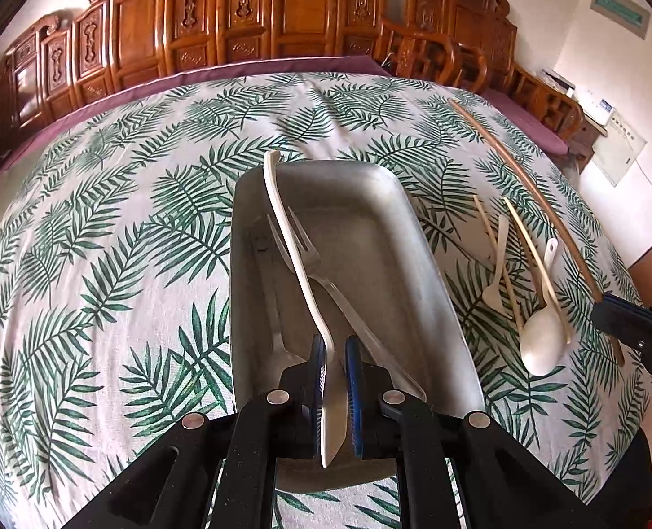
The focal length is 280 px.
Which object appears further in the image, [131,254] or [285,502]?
[131,254]

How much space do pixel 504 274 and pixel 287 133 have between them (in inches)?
11.46

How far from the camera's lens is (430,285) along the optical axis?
0.162m

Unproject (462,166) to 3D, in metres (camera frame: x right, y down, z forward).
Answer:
(0.181, -0.133, 0.321)

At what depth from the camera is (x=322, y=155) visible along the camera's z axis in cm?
29.4

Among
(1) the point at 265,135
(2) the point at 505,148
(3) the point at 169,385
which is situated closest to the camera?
(3) the point at 169,385

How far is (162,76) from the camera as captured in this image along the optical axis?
30.91 inches

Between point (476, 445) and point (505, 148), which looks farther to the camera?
point (505, 148)

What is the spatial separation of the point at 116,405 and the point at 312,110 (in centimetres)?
41.7

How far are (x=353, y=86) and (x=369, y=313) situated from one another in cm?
44.5

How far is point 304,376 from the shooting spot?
93 millimetres

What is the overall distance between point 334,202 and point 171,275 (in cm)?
14.8

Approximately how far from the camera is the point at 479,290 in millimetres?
213

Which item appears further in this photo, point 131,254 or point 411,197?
point 411,197

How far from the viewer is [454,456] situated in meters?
0.061

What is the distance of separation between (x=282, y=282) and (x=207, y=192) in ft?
0.426

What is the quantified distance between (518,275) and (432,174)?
0.498ft

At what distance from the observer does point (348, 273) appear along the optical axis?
0.685ft

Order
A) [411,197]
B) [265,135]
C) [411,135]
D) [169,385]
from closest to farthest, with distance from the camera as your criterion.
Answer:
1. [169,385]
2. [411,197]
3. [265,135]
4. [411,135]

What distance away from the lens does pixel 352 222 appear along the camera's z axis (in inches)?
9.25

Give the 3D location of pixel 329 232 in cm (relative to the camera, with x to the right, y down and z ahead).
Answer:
(0.3, -2.6, 22.6)

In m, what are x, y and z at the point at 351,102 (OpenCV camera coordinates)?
(0.039, -0.263, 0.392)

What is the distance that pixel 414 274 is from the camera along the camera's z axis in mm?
183
